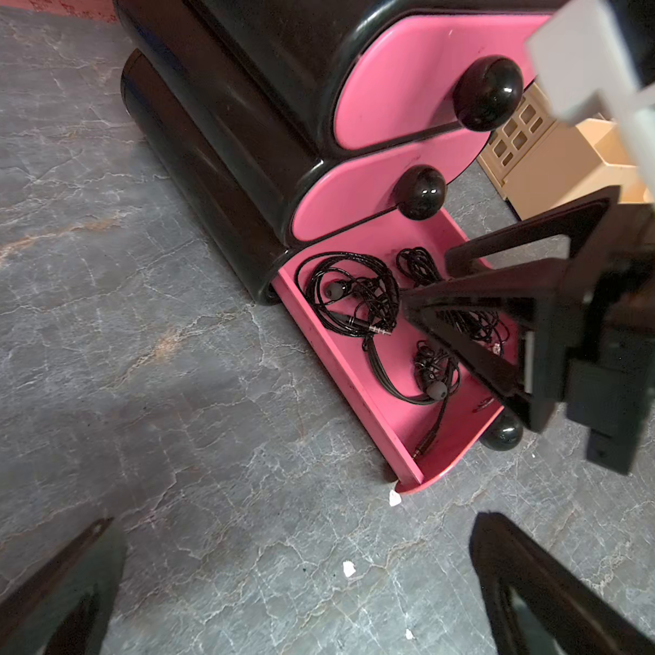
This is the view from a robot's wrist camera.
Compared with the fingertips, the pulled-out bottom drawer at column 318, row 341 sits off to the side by 12 mm right.
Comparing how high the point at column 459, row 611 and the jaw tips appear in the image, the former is lower.
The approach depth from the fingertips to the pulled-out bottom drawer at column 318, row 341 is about 139 mm.
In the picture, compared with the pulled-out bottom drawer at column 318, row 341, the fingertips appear lower.
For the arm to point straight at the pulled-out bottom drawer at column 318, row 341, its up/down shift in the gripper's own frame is 25 mm down.
